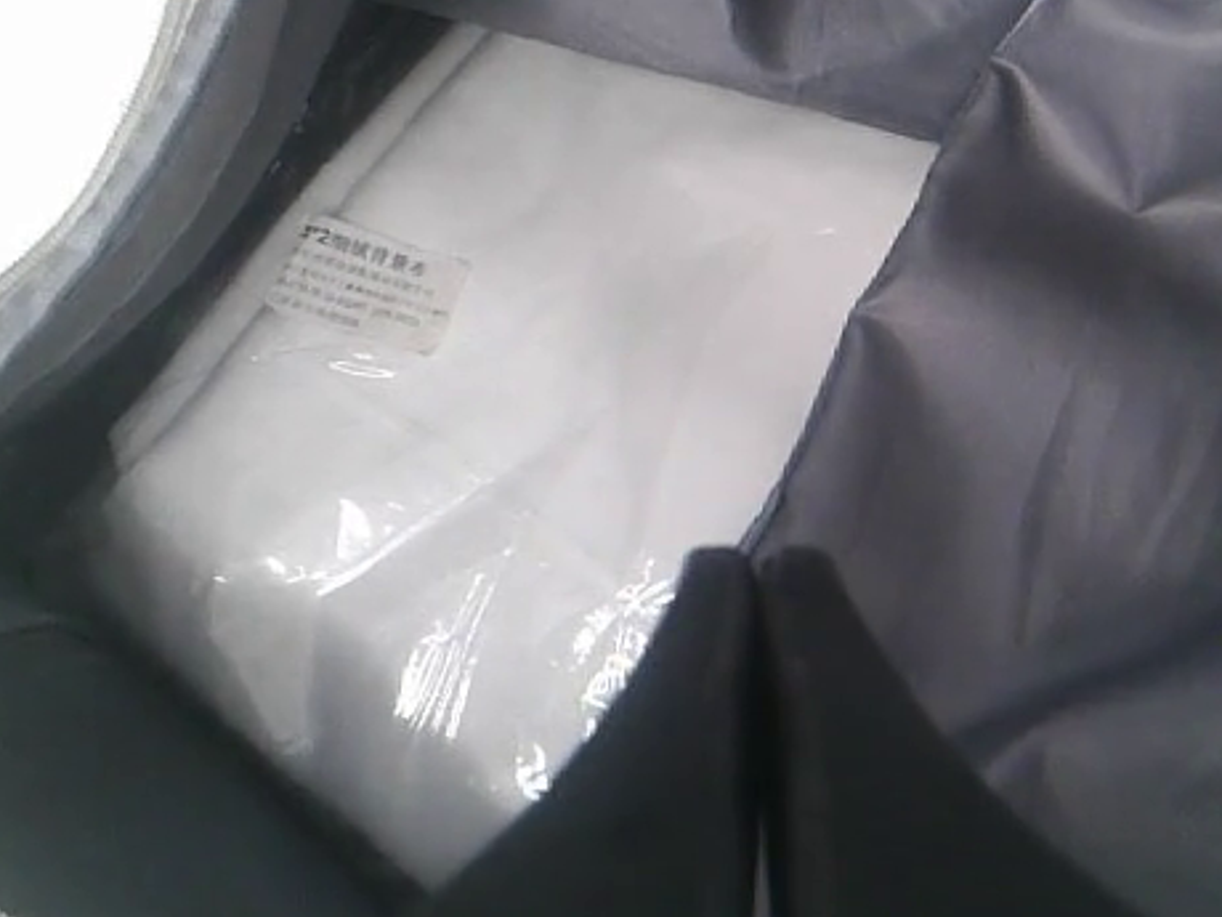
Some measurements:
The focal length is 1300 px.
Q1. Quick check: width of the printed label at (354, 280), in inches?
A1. Roughly 1.1 in.

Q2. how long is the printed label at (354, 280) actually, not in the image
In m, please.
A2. About 0.047 m, I think.

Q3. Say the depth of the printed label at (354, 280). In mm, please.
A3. Roughly 368 mm from the viewpoint.

